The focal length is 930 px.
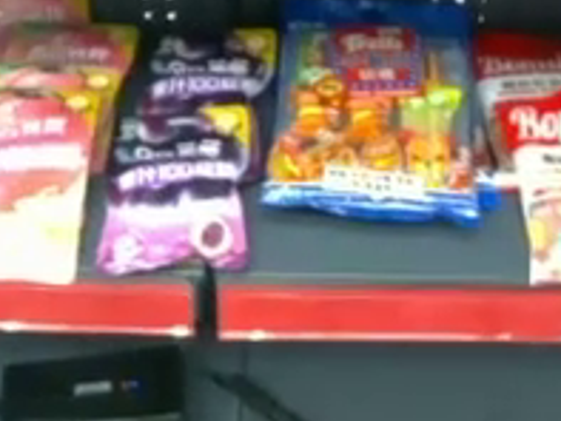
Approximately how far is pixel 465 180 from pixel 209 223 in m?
0.188

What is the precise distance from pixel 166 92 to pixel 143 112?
0.088 feet

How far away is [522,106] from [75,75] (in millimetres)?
358

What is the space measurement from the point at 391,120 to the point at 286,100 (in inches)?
3.27

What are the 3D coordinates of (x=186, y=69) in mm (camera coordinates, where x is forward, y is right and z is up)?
(783, -79, 118)

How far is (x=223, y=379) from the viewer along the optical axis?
3.359ft

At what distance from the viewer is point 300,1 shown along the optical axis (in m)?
0.799

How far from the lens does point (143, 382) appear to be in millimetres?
991

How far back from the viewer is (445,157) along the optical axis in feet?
2.275

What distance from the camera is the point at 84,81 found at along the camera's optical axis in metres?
0.759

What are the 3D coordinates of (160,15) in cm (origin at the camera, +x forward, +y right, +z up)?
(83.6, -10.7, 17.5)

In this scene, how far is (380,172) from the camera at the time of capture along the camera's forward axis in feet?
2.240

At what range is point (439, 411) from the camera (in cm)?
101.5

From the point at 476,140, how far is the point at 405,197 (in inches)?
3.70

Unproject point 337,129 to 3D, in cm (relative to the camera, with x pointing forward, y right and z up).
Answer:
(70.9, 4.3, 6.1)

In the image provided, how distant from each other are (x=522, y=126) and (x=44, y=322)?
0.382 meters

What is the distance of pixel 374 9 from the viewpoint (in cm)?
79.4

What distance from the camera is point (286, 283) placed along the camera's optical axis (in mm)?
657
